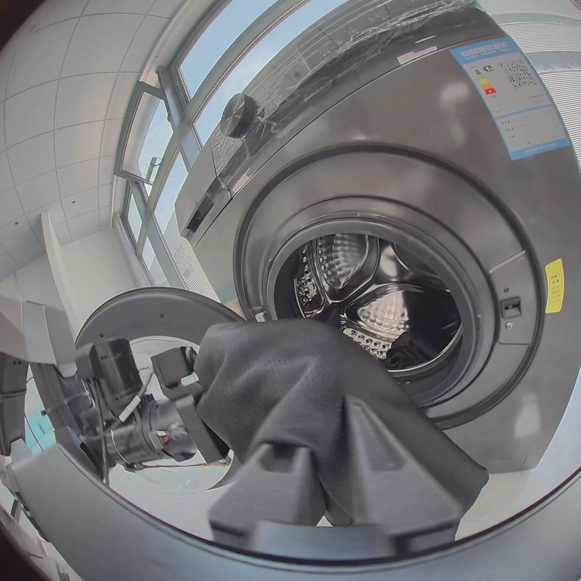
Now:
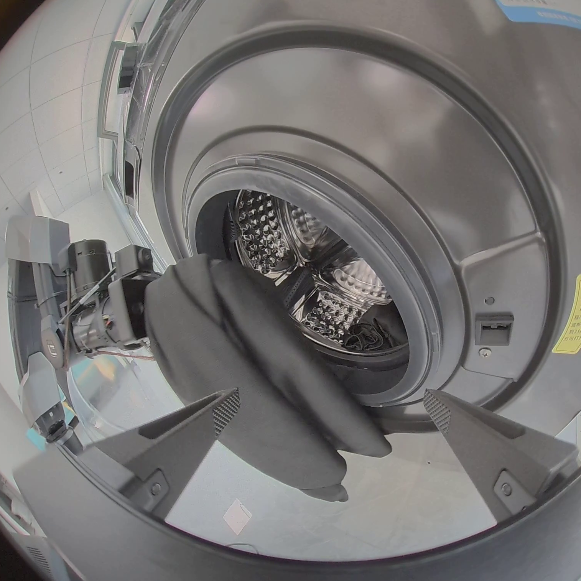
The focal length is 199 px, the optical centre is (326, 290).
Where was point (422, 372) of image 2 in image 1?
[471, 354]
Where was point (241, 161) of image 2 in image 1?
[359, 214]
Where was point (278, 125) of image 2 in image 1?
[390, 197]
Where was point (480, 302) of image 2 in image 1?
[501, 292]
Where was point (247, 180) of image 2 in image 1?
[361, 227]
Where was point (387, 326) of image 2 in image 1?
[421, 345]
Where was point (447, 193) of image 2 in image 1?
[481, 237]
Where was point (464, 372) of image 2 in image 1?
[498, 346]
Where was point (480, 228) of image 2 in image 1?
[496, 252]
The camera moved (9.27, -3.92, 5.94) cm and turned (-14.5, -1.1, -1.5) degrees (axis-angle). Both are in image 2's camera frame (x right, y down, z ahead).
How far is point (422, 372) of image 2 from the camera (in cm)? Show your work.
In image 1: (471, 354)
Lens distortion: too large to triangulate
Depth: about 14.4 cm
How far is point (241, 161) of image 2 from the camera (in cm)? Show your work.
In image 1: (359, 214)
Lens distortion: too large to triangulate
Depth: about 10.7 cm
